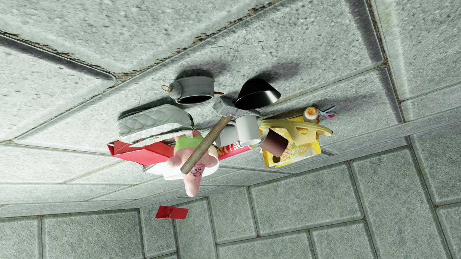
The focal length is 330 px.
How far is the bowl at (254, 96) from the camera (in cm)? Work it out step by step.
Opposite edges: (234, 103), (280, 94)
Actual size across the view ≈ 12.4 cm
Apparent size = √((280 - 234)² + (103 - 94)²) = 47 px
Depth = focal length · actual size / apparent size = 330 · 12.4 / 47 = 87.1 cm
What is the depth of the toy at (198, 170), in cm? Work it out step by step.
Opposite edges: (182, 134), (216, 169)
Actual size across the view ≈ 16.7 cm
Apparent size = √((216 - 182)² + (169 - 134)²) = 49 px
Depth = focal length · actual size / apparent size = 330 · 16.7 / 49 = 112.5 cm
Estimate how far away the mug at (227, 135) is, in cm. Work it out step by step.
Opposite edges: (235, 122), (218, 147)
Actual size across the view ≈ 10.8 cm
Apparent size = √((235 - 218)² + (147 - 122)²) = 30 px
Depth = focal length · actual size / apparent size = 330 · 10.8 / 30 = 118.8 cm
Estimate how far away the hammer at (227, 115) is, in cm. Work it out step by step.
Opposite edges: (226, 98), (186, 174)
Actual size across the view ≈ 27.6 cm
Apparent size = √((226 - 186)² + (174 - 98)²) = 86 px
Depth = focal length · actual size / apparent size = 330 · 27.6 / 86 = 105.9 cm
